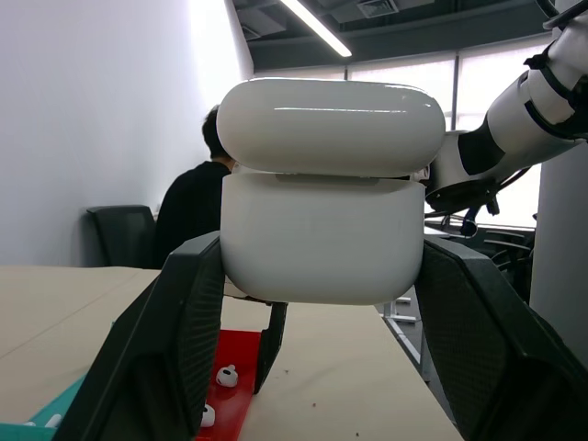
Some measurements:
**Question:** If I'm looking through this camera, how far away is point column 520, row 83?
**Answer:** 29.5 centimeters

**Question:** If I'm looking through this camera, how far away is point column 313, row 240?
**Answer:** 8.6 centimeters

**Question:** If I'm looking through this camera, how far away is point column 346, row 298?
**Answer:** 8.9 centimeters

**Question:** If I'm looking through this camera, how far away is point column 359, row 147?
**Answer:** 7.6 centimeters

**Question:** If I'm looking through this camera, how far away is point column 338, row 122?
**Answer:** 7.5 centimeters

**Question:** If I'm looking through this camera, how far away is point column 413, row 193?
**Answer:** 8.5 centimeters

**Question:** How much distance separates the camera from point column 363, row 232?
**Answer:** 8.5 centimeters

